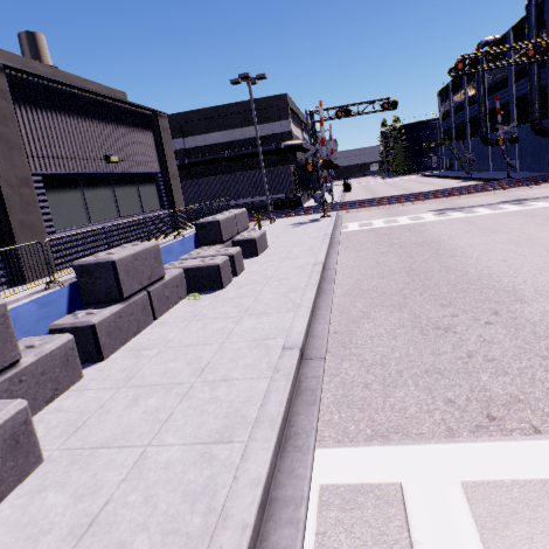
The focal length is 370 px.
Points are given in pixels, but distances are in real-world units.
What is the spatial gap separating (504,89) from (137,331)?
4779 cm

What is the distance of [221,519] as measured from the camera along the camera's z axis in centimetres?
358

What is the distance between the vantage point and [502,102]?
3994 centimetres

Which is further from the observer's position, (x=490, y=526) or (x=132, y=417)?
(x=132, y=417)

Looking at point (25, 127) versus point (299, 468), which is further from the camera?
point (25, 127)

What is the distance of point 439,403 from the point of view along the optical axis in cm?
492

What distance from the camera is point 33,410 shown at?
602 cm

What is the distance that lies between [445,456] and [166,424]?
11.2 ft

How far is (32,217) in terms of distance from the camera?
30.4 feet

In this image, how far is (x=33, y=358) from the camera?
6.11m

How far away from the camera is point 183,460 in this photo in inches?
175

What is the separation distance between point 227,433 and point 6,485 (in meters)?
2.34

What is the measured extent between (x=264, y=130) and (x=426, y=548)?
36.5m

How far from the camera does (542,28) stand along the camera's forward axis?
29893 mm

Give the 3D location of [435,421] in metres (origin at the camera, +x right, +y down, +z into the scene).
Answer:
(1.99, 1.78, 4.63)

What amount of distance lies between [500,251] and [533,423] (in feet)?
27.4

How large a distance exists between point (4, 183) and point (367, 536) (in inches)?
376

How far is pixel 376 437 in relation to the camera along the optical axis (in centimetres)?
457

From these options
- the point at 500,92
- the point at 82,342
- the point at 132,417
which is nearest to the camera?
the point at 132,417

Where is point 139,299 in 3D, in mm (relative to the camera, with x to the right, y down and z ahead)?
(-3035, 530, 8860)

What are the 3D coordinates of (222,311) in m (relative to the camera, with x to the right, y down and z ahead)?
(-1.22, 0.85, 9.29)

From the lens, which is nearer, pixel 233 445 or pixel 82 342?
pixel 233 445

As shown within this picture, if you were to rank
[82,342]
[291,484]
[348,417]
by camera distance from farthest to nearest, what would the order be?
1. [82,342]
2. [348,417]
3. [291,484]
